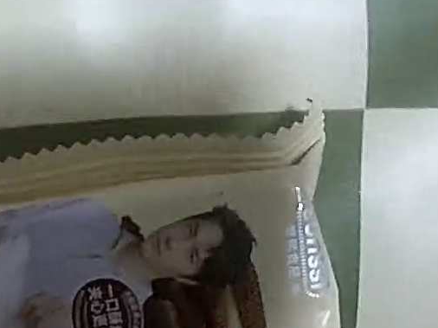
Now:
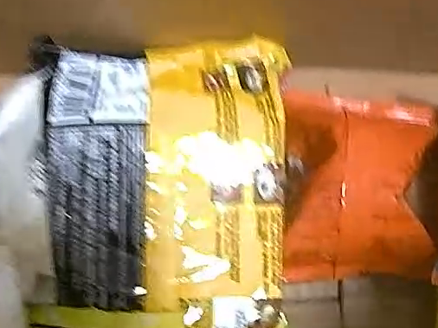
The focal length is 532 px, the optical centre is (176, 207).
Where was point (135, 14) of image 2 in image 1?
out of view
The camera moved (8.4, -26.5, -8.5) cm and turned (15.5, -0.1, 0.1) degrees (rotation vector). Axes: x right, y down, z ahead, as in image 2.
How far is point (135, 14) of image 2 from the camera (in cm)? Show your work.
In image 1: out of view, so can't triangulate
Depth by eye ≈ 21.1 cm
